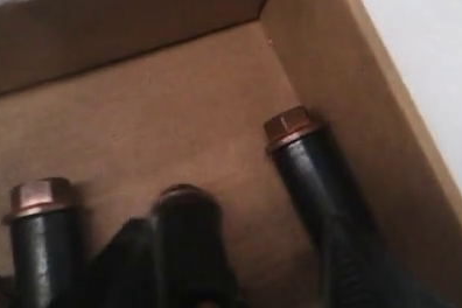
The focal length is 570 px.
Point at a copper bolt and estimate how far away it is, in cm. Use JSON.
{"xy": [293, 124], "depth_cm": 17.8}
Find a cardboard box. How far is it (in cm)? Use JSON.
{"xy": [147, 106], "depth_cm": 18.3}
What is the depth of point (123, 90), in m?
0.18
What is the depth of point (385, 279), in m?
0.09
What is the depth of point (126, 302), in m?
0.09
